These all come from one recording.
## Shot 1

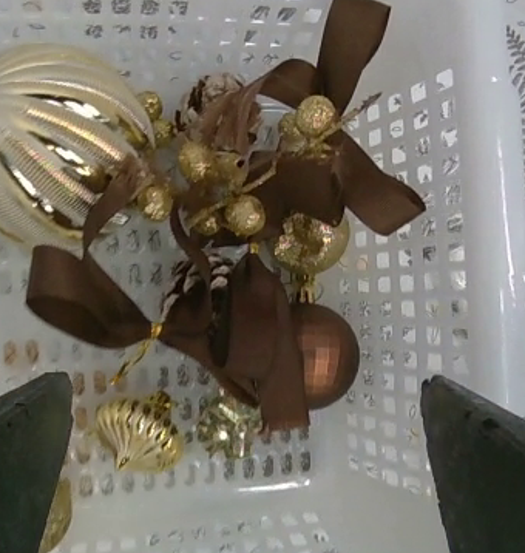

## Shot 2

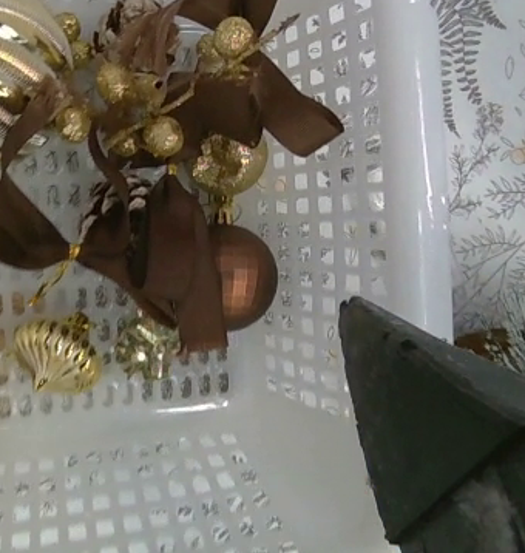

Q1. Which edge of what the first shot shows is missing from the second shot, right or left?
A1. left

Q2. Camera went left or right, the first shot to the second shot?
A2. right

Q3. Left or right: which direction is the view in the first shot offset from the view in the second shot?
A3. left

